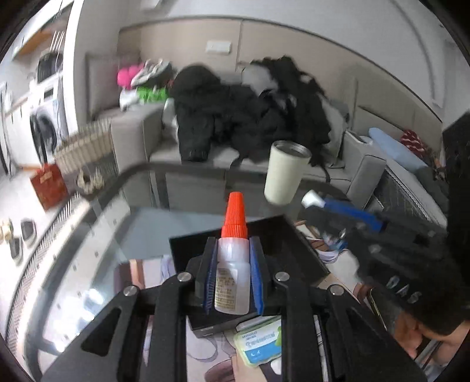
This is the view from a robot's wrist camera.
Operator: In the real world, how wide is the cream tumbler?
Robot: 0.07 metres
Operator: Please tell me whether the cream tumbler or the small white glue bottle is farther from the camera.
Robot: the cream tumbler
